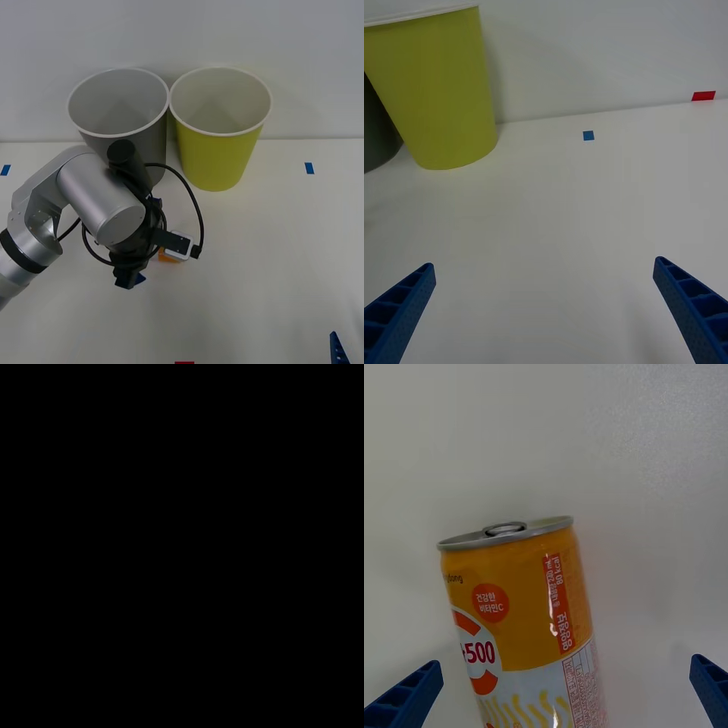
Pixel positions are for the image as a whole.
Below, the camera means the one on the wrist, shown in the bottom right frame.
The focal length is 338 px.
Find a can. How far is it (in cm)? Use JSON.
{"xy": [532, 682], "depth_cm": 11.7}
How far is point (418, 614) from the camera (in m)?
0.175
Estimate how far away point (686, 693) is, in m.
0.163
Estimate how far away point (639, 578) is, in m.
0.153
